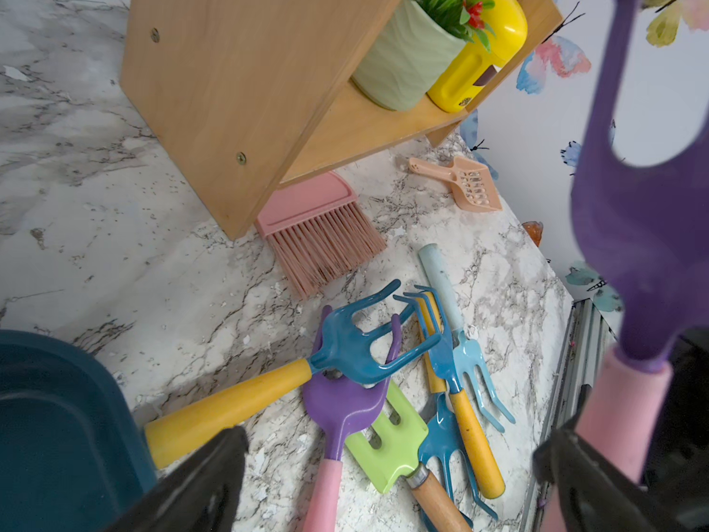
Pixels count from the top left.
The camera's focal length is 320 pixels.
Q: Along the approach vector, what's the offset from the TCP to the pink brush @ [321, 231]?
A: Around 23.9 cm.
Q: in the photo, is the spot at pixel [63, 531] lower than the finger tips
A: Yes.
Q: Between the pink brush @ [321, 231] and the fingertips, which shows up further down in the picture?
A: The fingertips.
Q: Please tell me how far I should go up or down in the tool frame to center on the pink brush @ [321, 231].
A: 2.9 cm down.
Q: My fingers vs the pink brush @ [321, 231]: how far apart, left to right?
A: 7.5 cm to the left.
